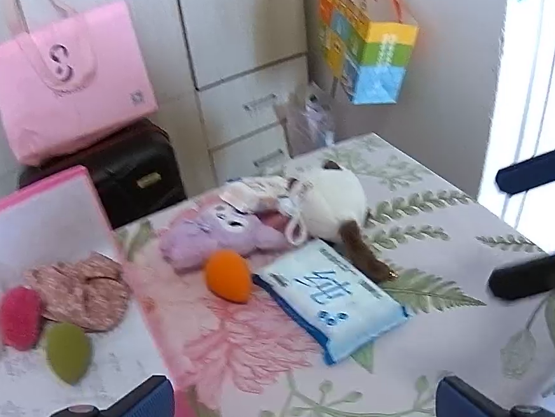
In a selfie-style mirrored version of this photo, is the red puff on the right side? yes
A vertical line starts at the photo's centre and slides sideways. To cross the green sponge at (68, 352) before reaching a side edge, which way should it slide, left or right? left
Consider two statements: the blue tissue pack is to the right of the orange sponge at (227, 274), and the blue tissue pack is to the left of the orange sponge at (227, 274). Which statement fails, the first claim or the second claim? the second claim
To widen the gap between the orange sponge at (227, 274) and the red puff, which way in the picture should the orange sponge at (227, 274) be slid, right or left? right
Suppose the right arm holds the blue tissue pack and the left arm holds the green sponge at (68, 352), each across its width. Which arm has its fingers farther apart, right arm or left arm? right arm
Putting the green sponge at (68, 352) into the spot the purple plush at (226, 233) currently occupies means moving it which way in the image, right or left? right
